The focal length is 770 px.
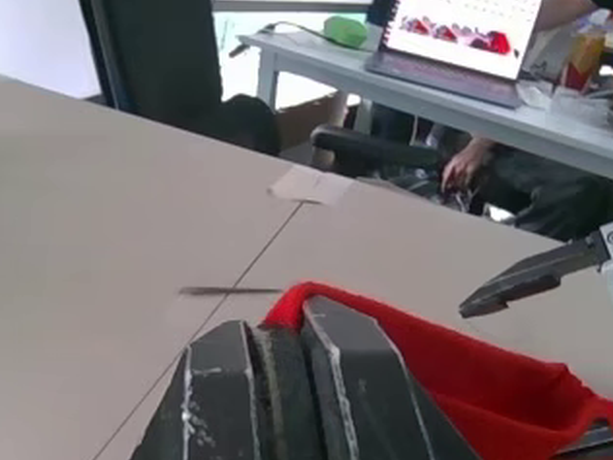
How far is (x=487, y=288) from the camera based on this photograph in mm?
377

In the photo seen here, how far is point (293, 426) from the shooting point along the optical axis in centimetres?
6.9

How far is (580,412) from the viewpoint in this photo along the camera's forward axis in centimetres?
32.0

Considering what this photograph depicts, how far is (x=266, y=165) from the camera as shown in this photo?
720 mm

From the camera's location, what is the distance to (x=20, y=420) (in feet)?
1.027

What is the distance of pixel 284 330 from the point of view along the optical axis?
8.7cm

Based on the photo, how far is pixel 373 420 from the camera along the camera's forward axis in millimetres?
68

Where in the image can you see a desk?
(592,132)

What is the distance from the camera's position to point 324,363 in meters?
0.075

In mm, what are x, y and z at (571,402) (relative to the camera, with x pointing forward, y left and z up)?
(320, -107, -71)

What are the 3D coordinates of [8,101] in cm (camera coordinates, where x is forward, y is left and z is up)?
(75.3, 30.1, 13.0)
